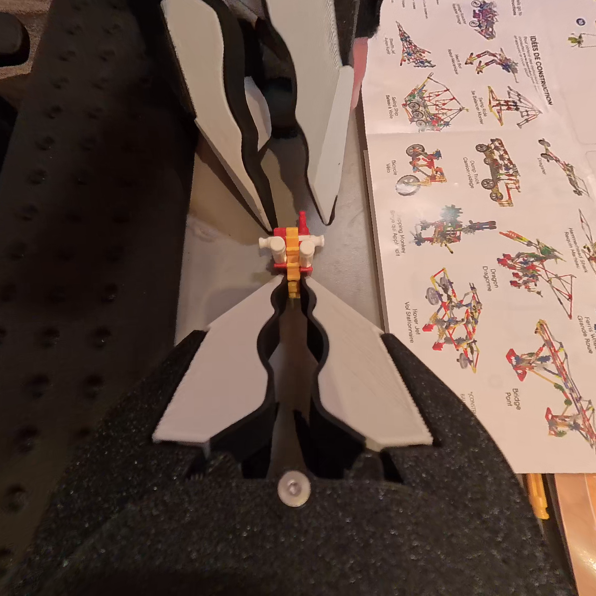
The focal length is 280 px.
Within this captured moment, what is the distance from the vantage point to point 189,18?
119 mm

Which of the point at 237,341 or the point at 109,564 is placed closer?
the point at 109,564

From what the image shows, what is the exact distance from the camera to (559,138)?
0.604ft

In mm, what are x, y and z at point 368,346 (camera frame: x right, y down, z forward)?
(23, 16, 90)

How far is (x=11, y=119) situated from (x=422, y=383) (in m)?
0.320

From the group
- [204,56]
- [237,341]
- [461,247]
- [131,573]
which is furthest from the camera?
[461,247]

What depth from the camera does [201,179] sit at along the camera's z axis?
179 millimetres

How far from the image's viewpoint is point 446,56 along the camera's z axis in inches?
7.92

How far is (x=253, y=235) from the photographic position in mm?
169

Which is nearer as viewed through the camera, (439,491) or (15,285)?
(439,491)

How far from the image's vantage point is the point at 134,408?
0.224 ft

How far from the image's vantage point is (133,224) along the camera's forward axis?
0.147 metres

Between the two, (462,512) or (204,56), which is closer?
(462,512)

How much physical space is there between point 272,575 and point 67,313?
144 millimetres

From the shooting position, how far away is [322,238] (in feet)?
0.480

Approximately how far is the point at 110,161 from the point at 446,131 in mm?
198

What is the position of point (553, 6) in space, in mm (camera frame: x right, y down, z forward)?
(195, -222, 226)

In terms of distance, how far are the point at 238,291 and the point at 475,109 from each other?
7.45 inches

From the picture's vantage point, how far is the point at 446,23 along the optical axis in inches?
8.35

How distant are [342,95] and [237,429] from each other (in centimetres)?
13.0

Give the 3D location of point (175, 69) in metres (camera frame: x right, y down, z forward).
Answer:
(-0.055, -0.102, 0.130)

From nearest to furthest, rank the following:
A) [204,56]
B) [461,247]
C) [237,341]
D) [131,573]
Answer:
[131,573] → [237,341] → [204,56] → [461,247]

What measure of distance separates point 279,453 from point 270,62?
23.9 centimetres
